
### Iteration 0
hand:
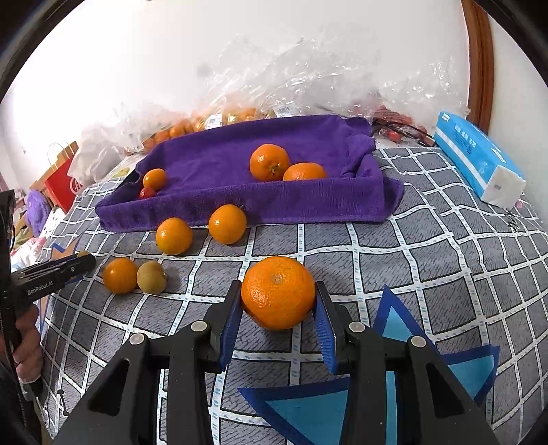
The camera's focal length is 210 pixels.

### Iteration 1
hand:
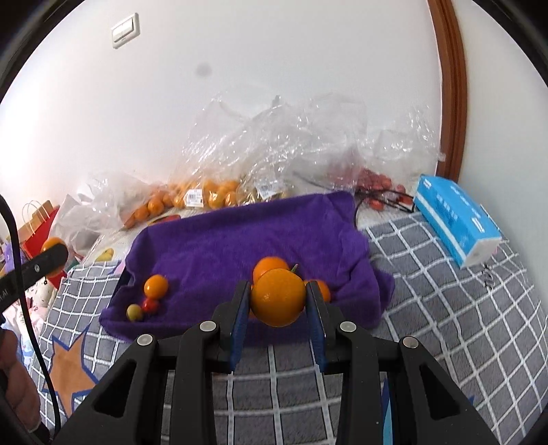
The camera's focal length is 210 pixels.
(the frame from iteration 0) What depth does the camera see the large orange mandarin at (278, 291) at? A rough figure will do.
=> 10 cm
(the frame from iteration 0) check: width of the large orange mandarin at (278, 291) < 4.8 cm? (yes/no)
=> Yes
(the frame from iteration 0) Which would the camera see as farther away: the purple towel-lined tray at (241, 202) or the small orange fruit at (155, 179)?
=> The small orange fruit
